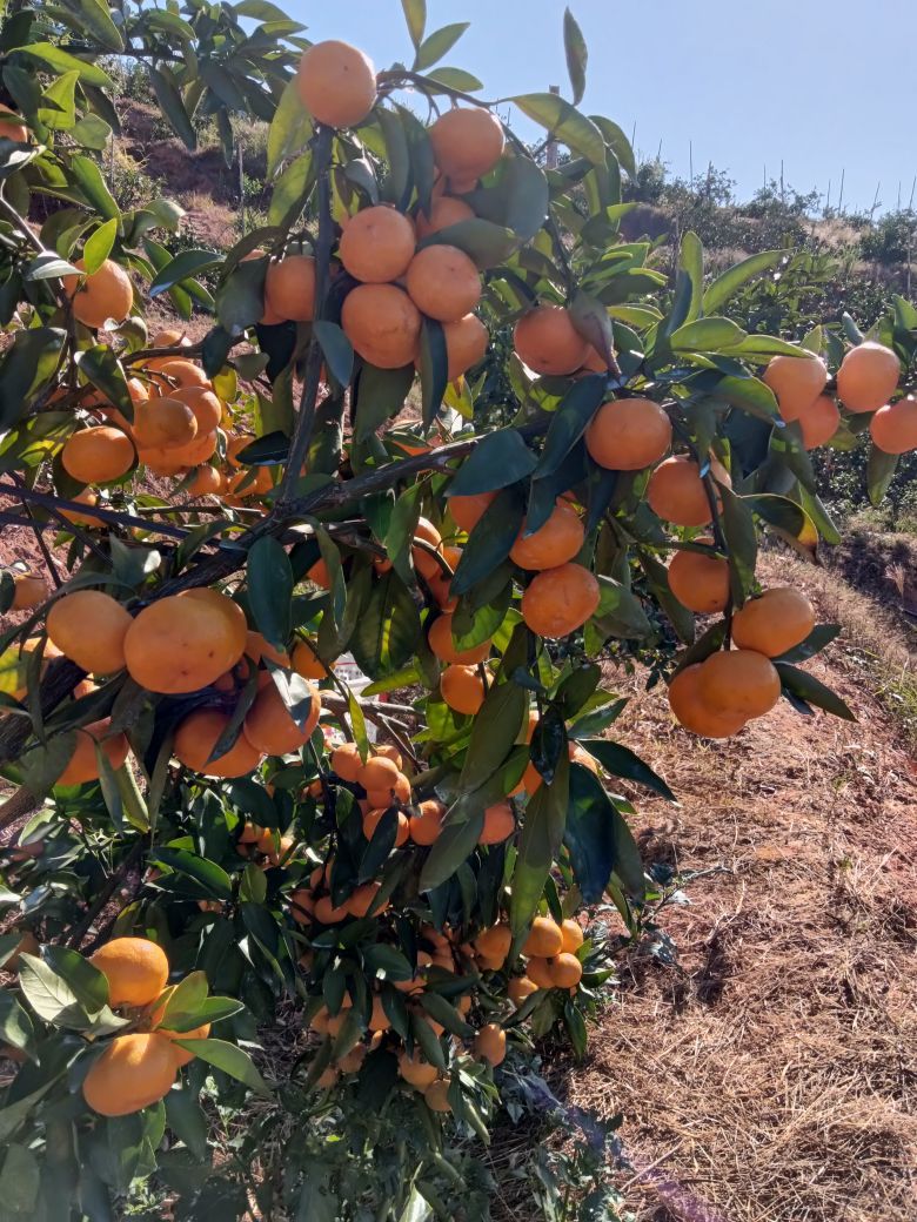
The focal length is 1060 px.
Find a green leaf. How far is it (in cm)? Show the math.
Location: (540, 846)
Edge pixels: (515, 937), (563, 756)
Size in pixels = sqrt((563 - 515)^2 + (937 - 756)^2) = 187 px
Actual size ≈ 12.9 cm
Depth = focal length * actual size / size in pixels = 1060 * 12.9 / 187 = 73.1 cm
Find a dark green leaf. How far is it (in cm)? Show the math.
Location: (270, 590)
Edge pixels: (266, 538), (276, 648)
Size in pixels = sqrt((276 - 266)^2 + (648 - 538)^2) = 110 px
Actual size ≈ 6.6 cm
Depth = focal length * actual size / size in pixels = 1060 * 6.6 / 110 = 63.6 cm
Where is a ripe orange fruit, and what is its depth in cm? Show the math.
Location: (181, 644)
Edge pixels: (125, 659), (238, 630)
Size in pixels = sqrt((238 - 125)^2 + (659 - 630)^2) = 117 px
Actual size ≈ 6.6 cm
Depth = focal length * actual size / size in pixels = 1060 * 6.6 / 117 = 59.8 cm
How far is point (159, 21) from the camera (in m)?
0.864
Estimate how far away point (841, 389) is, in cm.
75.7
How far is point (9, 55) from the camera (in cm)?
79.3
